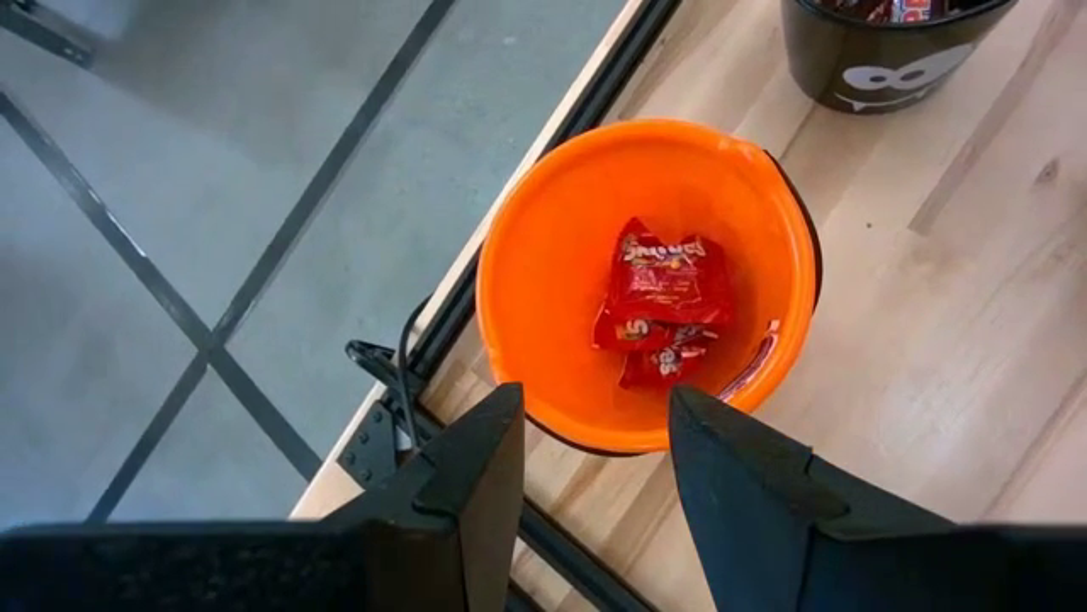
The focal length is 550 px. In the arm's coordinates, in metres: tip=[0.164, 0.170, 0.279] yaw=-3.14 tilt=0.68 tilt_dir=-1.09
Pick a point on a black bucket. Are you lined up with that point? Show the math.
Black bucket: pixel (867, 67)
Spot straight below the gripper: (714, 435)
Gap right in the image: about 0.105 m
Gap up in the image: about 0.203 m
Image right, in the arm's axes = (cos(yaw), sin(yaw)) = (cos(-3.14), sin(-3.14)) = (-1.000, -0.002)
Image up, in the arm's axes = (-sin(yaw), cos(yaw)) = (0.002, -1.000)
Move = gap right * image right + gap up * image up = 0.105 * (-1.000, -0.002) + 0.203 * (0.002, -1.000) = (-0.105, -0.203) m
Goal = tip + move = (0.164, 0.170) + (-0.105, -0.203) = (0.059, -0.033) m
Length of the move = sqrt((-0.105)^2 + (-0.203)^2) = 0.229 m
Lined up (within 0.02 m)? 0.229 >= 0.02, so no
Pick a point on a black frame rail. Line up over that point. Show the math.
Black frame rail: pixel (590, 577)
Spot straight below the gripper: (714, 435)
Gap right in the image: about -0.084 m
Gap up in the image: about -0.091 m
Image right, in the arm's axes = (cos(yaw), sin(yaw)) = (cos(-3.14), sin(-3.14)) = (-1.000, -0.002)
Image up, in the arm's axes = (-sin(yaw), cos(yaw)) = (0.002, -1.000)
Move = gap right * image right + gap up * image up = -0.084 * (-1.000, -0.002) + (-0.091) * (0.002, -1.000) = (0.084, 0.091) m
Goal = tip + move = (0.164, 0.170) + (0.084, 0.091) = (0.248, 0.261) m
Length of the move = sqrt(0.084^2 + 0.091^2) = 0.124 m
Lined up already (within 0.02 m)? 0.124 >= 0.02, so no
